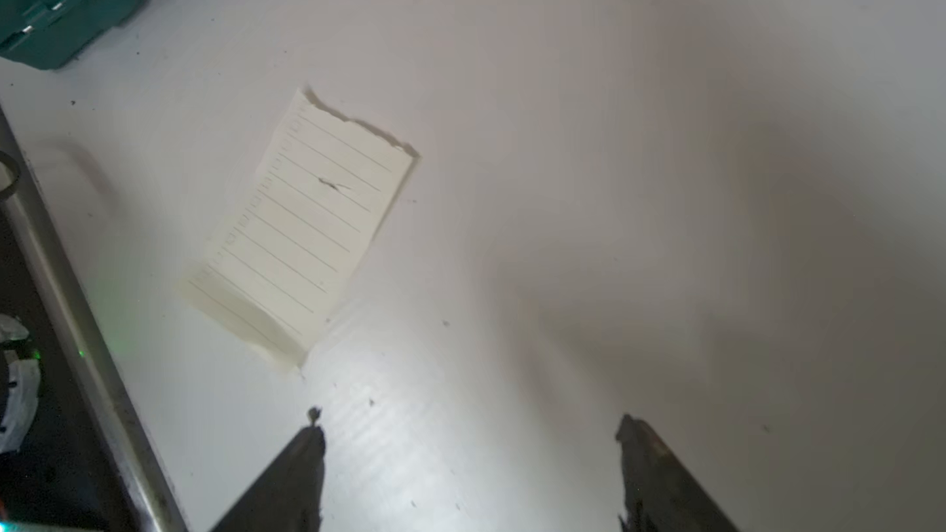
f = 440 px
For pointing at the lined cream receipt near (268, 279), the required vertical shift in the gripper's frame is down.
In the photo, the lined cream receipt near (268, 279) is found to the left of the gripper.
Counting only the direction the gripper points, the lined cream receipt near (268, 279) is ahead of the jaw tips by 0.10 m.
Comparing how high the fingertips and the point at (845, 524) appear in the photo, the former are higher.
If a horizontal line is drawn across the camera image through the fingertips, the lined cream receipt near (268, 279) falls above it.
